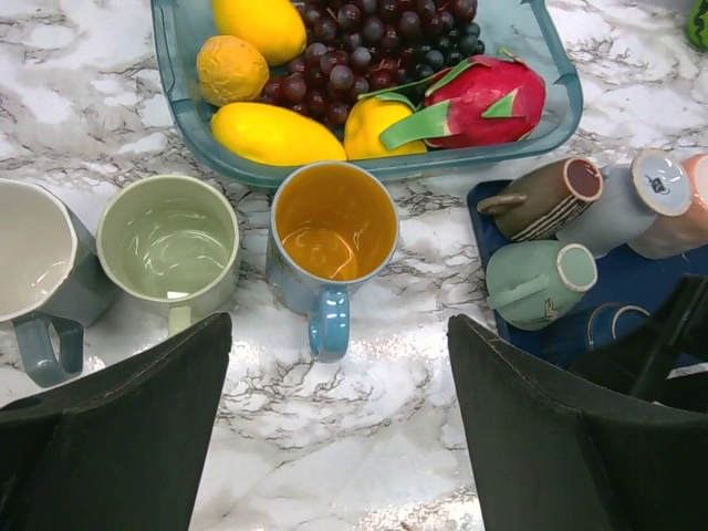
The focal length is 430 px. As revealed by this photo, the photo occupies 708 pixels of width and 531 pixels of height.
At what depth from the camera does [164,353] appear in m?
0.11

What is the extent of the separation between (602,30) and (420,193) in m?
0.38

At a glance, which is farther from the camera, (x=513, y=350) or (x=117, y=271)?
(x=117, y=271)

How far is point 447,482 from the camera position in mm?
360

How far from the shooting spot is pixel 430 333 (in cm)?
39.3

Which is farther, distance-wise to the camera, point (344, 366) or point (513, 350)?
point (344, 366)

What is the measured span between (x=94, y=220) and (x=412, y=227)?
0.910 feet

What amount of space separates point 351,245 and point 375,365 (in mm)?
107

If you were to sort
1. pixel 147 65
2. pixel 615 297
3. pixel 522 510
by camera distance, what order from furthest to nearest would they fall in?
pixel 615 297 → pixel 147 65 → pixel 522 510

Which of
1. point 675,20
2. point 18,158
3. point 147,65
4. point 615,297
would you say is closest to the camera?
point 18,158

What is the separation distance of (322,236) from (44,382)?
0.730 ft

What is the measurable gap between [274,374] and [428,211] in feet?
0.69

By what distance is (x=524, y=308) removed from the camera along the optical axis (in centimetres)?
37.3

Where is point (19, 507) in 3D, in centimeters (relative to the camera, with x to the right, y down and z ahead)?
(-4.8, 3.3, 6.1)

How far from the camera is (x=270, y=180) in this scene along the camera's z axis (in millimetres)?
311

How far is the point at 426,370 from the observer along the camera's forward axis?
15.08 inches

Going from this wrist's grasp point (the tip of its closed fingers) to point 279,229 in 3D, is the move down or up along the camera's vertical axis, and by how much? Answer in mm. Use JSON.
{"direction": "up", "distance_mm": 48}

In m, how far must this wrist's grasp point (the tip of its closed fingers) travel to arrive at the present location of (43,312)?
0.19

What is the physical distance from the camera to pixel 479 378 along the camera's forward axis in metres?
0.11

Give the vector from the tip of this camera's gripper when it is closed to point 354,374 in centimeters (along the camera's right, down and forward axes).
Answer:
(0.4, 6.9, 21.9)

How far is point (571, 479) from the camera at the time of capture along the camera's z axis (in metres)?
0.07

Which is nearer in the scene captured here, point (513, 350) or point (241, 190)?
point (513, 350)

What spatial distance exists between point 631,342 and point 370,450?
213 mm

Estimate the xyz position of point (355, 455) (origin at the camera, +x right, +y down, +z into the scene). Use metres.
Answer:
(-0.001, 0.149, 0.350)

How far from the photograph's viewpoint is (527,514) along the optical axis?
8.4cm

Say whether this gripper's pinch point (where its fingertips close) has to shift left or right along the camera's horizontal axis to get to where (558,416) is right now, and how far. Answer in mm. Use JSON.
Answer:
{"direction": "right", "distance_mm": 39}

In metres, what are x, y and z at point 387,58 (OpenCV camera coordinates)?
(0.029, -0.202, 0.408)
